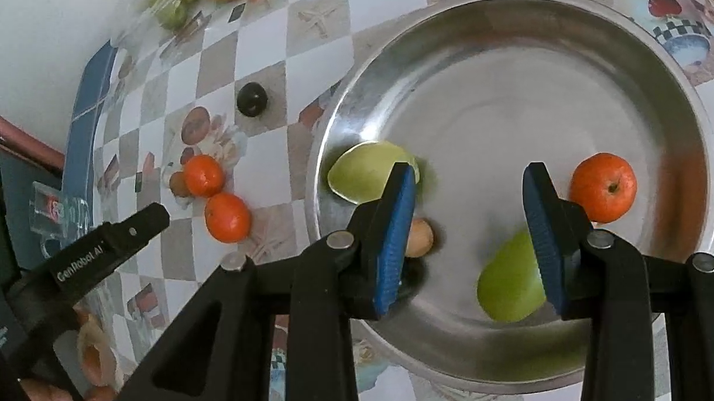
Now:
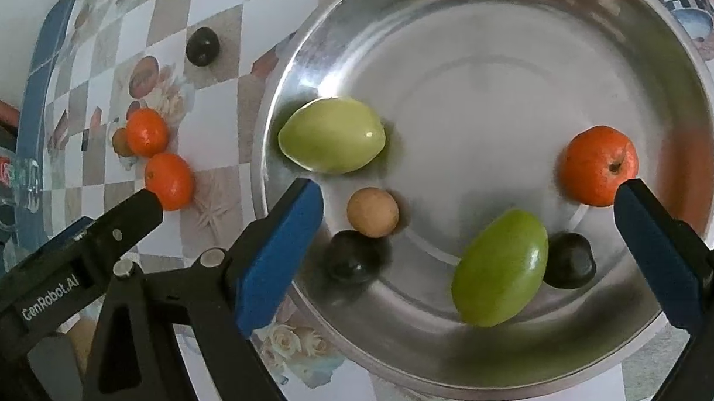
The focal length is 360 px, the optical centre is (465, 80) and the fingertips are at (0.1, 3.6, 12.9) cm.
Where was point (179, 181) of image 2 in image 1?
[237, 217]
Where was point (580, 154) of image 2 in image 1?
[582, 179]
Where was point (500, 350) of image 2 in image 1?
[524, 350]
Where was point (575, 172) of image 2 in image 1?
[579, 195]
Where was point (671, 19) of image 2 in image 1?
[661, 51]
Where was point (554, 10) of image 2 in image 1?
[560, 52]
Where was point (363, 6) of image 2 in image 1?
[394, 60]
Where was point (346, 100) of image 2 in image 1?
[384, 144]
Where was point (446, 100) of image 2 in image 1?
[470, 138]
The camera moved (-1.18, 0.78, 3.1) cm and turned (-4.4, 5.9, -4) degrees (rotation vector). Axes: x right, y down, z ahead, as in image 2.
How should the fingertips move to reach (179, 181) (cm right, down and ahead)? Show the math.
Match in image 1: (237, 217)
Lens distortion: too large to triangulate
Depth ≈ 17.0 cm
Right of the camera ≈ -18.4 cm
Down from the camera ≈ 6.5 cm
From the fingertips = (right, down, depth) − fingertips = (-18.4, 6.5, 17.0) − (0.1, 3.6, 12.9) = (-18.5, 2.9, 4.1) cm
Between the fingers? no
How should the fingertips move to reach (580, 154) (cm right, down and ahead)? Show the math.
Match in image 1: (582, 179)
Lens distortion: small
Without the rotation = (582, 179) rotated by (4.4, -5.9, 4) degrees = (535, 154)
Parallax in x = 535 − 580 = -45 px
Pixels from centre = 535 − 465 = 70 px
Depth = (focal length × move right − pixels from centre × move ahead) ÷ parallax = (360 × (-1.18) − 70 × 3.1) ÷ (-45) = (-424.8 − 217) ÷ (-45) = -641.8 ÷ (-45) = 14.3 cm
Right of the camera ≈ 4.8 cm
Down from the camera ≈ 3.1 cm
From the fingertips = (right, down, depth) − fingertips = (4.8, 3.1, 14.3) − (0.1, 3.6, 12.9) = (4.7, -0.5, 1.4) cm
Between the fingers? maybe
